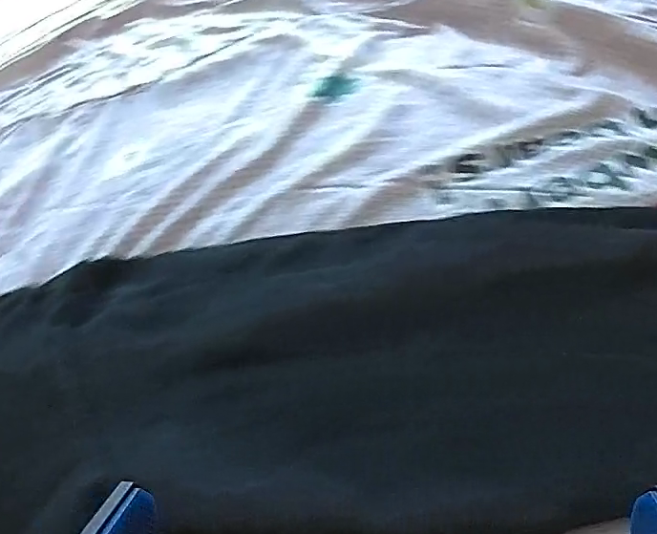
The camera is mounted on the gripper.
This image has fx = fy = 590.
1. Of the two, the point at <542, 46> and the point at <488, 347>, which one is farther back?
the point at <542, 46>
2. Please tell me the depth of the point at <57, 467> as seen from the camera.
198 millimeters
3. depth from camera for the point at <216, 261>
264 millimeters
